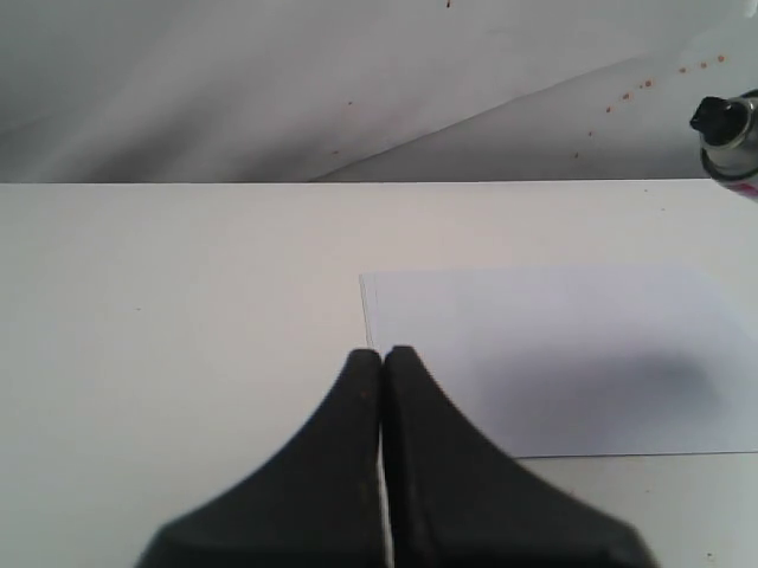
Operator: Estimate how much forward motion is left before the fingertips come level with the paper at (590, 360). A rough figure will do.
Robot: 0.30 metres
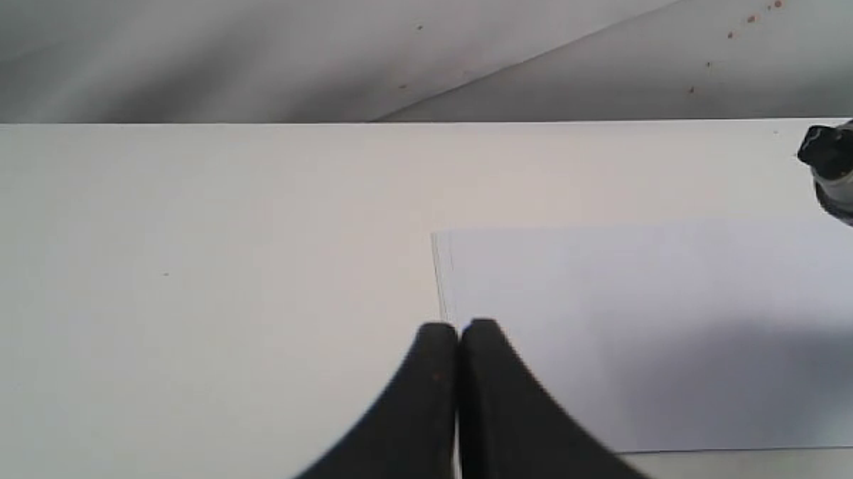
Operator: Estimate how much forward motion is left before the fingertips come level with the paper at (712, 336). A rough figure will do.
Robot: 0.30 metres
